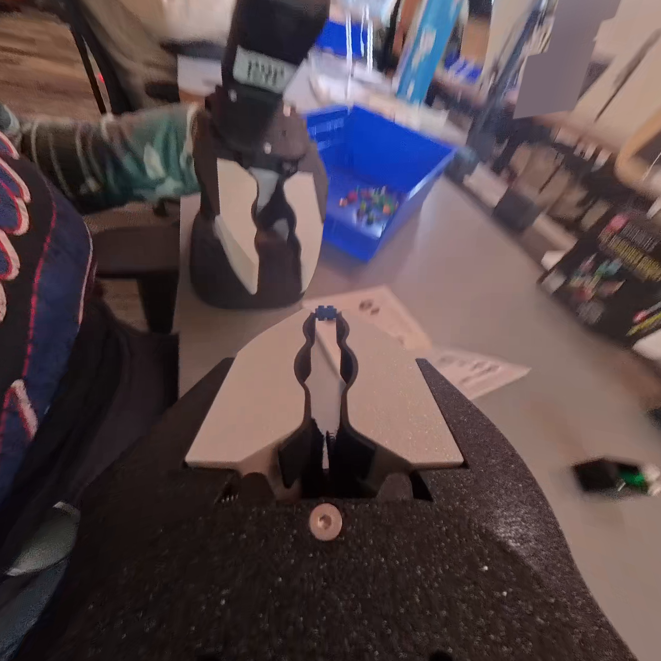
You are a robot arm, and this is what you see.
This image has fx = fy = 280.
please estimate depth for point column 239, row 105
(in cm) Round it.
20 centimeters
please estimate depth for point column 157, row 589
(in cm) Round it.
4 centimeters
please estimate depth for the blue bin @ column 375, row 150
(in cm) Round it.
54 centimeters
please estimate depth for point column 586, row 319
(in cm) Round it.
40 centimeters
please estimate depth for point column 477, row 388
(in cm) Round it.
20 centimeters
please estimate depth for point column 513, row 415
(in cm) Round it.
28 centimeters
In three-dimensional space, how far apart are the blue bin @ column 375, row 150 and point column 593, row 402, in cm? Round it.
53 centimeters
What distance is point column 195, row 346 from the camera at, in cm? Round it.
25 centimeters
